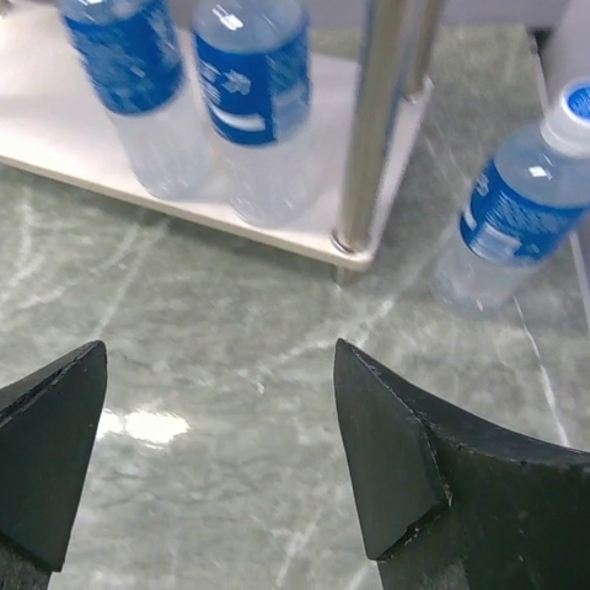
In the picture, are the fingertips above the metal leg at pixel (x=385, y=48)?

No.

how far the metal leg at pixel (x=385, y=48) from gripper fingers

Measured at the fingertips, my distance to the metal leg at pixel (x=385, y=48) is 15.3 cm.

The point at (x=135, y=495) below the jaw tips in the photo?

Yes.

